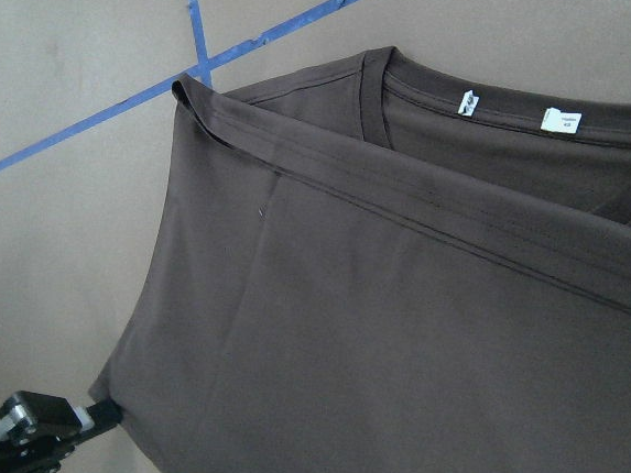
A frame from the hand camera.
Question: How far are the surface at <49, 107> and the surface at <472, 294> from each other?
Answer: 441mm.

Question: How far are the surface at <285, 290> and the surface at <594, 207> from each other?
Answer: 204mm.

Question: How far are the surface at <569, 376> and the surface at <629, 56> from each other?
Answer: 178mm.

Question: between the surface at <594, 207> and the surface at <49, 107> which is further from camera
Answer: The surface at <49, 107>.

